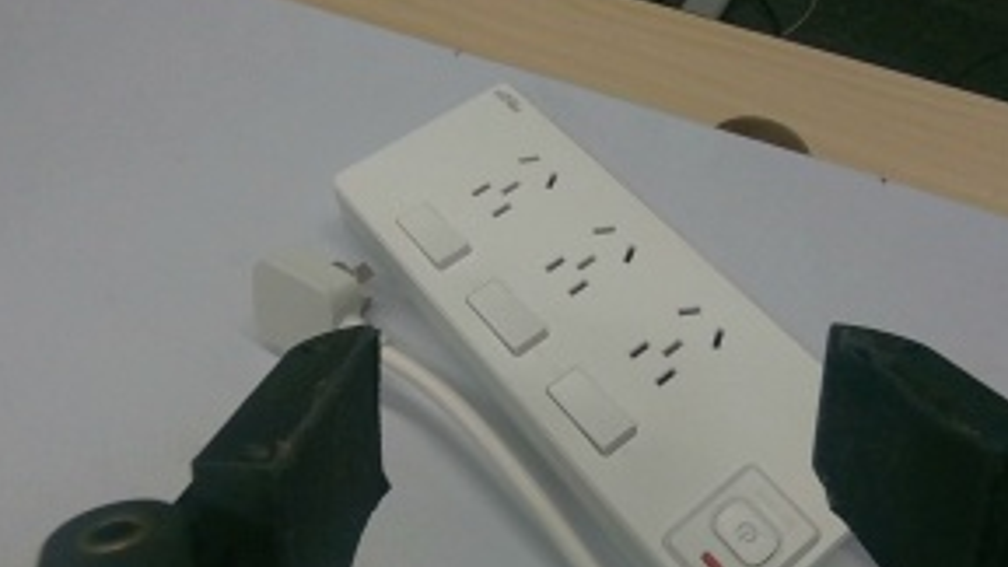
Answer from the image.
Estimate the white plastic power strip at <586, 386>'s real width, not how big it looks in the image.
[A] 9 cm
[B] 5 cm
A

